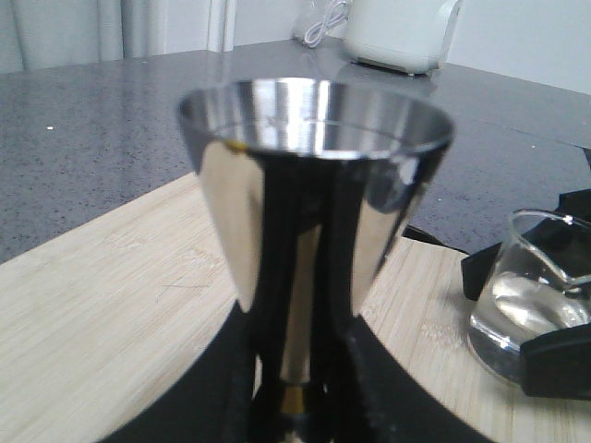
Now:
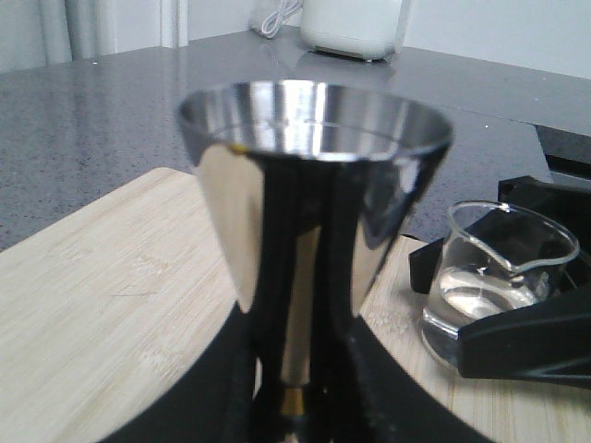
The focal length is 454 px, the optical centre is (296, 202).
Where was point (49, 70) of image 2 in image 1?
[102, 66]
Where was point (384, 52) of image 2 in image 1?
[426, 66]
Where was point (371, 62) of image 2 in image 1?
[413, 76]
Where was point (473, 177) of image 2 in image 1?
[521, 196]
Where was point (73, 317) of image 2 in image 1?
[130, 304]
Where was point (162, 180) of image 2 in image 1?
hidden
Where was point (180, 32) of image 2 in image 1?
[226, 38]
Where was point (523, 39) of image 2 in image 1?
[570, 61]
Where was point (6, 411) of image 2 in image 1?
[66, 390]
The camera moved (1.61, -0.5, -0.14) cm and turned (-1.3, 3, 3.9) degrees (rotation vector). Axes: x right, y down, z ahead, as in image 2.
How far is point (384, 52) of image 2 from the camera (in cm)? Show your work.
Same point in image 1: (426, 66)
Lens distortion: small
Corrected for the turn = (426, 66) rotated by (1.3, -3, -3.9) degrees = (392, 49)
Shift in x = 392 - 384 = 8 px, too small to triangulate
Estimated depth ~ 91.1 cm
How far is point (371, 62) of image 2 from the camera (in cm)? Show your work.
Same point in image 1: (413, 76)
Lens distortion: small
Corrected for the turn = (413, 76) rotated by (1.3, -3, -3.9) degrees = (380, 60)
Shift in x = 380 - 371 = 9 px, too small to triangulate
Estimated depth ~ 93.9 cm
